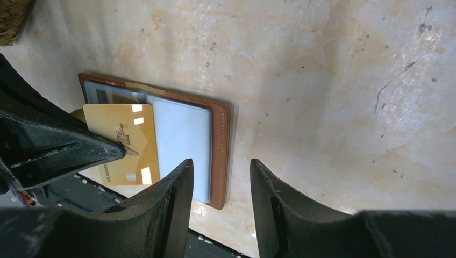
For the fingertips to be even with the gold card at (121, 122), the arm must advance 0.051m.
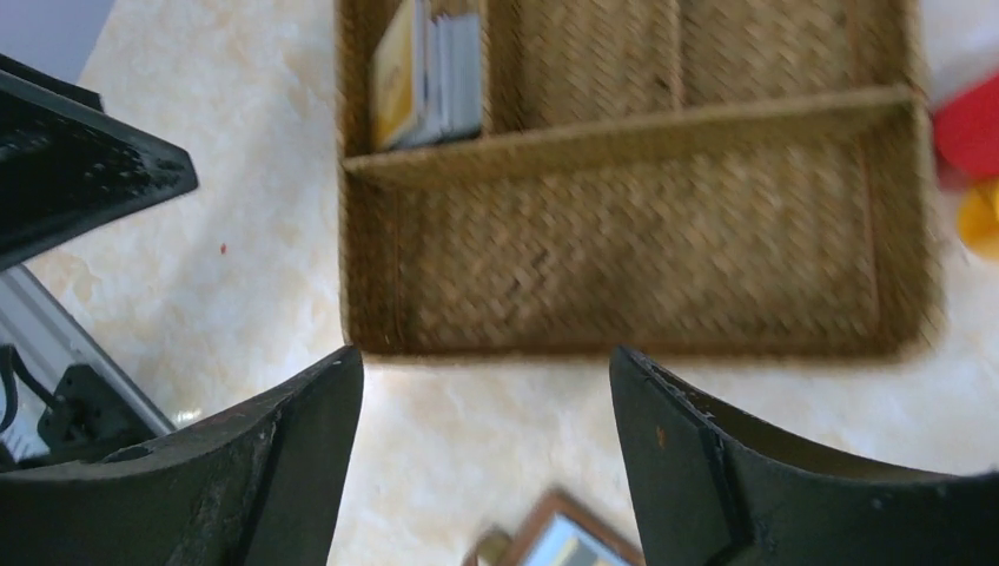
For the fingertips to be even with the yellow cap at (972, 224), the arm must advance 0.084m.
